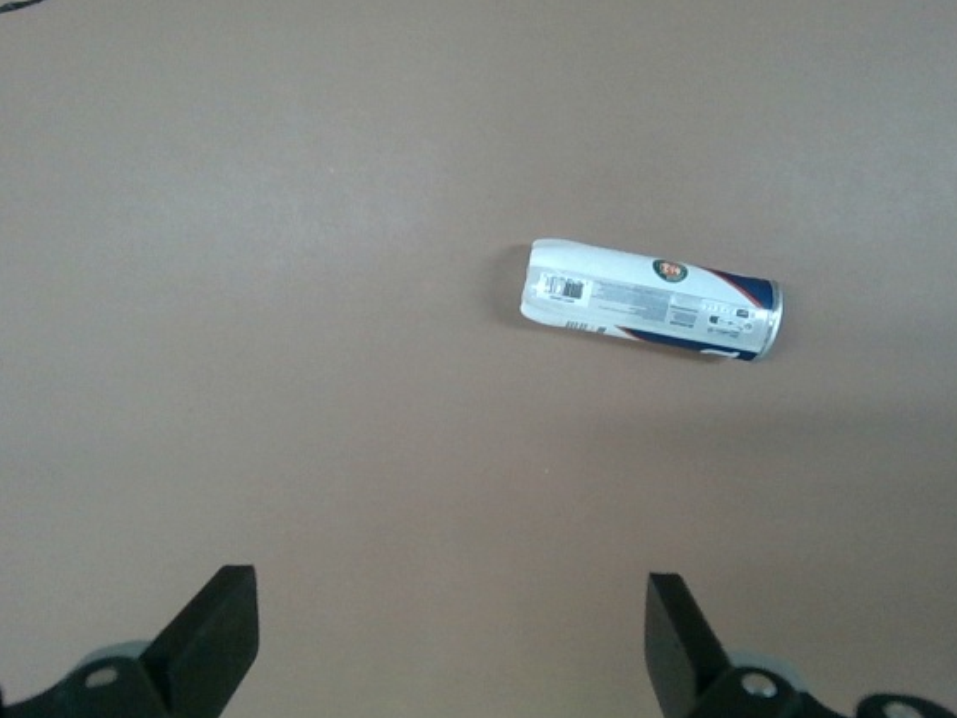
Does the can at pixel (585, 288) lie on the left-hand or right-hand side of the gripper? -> right
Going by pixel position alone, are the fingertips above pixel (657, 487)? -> no
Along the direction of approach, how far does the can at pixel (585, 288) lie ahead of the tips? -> about 394 mm
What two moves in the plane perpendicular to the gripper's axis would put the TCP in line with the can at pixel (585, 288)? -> 85 mm to the right, then 87 mm up
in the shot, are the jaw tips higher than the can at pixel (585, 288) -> no
